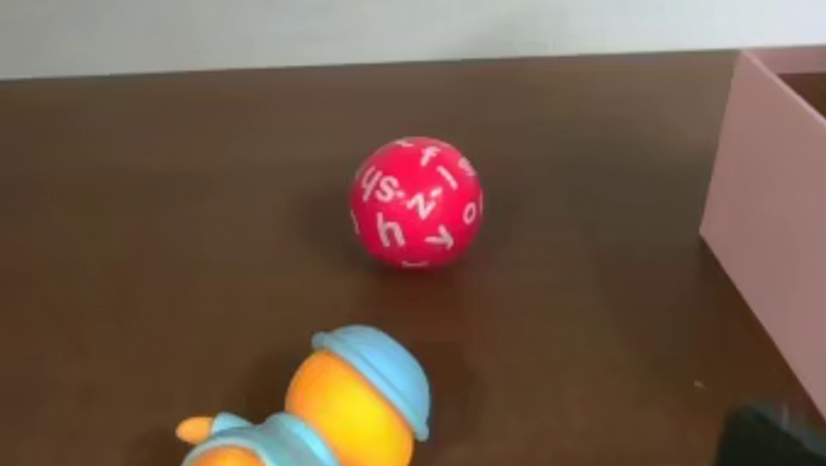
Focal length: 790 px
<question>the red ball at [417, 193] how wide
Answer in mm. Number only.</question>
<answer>62</answer>
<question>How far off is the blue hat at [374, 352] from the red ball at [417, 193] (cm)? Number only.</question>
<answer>10.2</answer>
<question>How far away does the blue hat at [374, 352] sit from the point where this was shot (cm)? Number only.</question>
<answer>28.7</answer>
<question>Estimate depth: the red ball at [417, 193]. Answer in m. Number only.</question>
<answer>0.370</answer>
